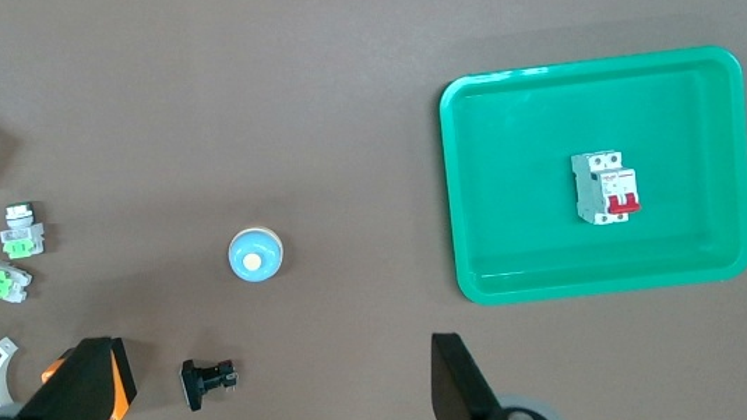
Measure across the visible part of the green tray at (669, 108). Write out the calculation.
Physical size: about 26.4 cm
Opposite edges: (586, 61), (612, 290)
Size in the image = sqrt((612 - 586)^2 + (290 - 61)^2) = 230 px
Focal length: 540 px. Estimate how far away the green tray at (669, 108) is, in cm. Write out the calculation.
Distance from the camera = focal length * physical size / size in the image = 540 * 26.4 / 230 = 62.0 cm
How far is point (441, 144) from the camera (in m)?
0.635
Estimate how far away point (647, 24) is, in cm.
61.5
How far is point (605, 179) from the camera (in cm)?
56.8
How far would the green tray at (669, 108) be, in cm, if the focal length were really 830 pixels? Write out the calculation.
Distance from the camera = focal length * physical size / size in the image = 830 * 26.4 / 230 = 95.3 cm
